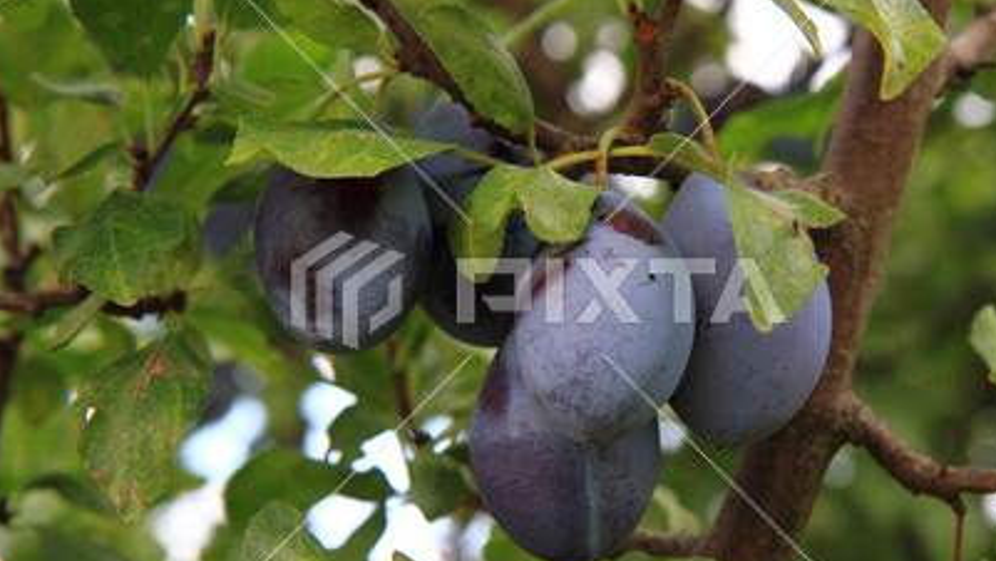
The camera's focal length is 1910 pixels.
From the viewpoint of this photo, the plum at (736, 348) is 35.3 cm away.
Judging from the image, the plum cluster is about 10.5 cm long.
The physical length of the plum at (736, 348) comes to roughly 5.0 cm.
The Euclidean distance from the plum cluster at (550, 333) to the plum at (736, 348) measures 3.8 cm.
